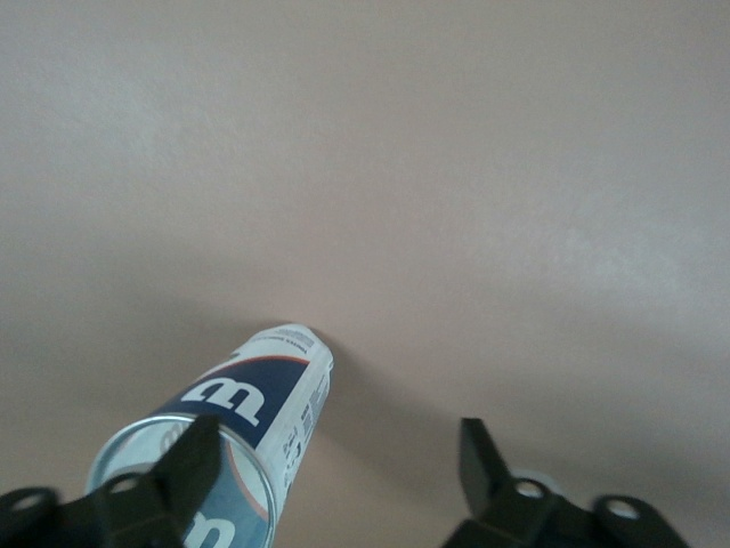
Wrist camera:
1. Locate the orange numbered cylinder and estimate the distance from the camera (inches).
I'd need a view that shows the orange numbered cylinder, and this one doesn't.
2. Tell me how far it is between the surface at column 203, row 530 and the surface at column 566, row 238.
Straight-line distance, the surface at column 203, row 530 to the surface at column 566, row 238: 13.0 in.
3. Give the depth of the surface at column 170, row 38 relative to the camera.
In this image, the depth of the surface at column 170, row 38 is roughly 14.2 in.
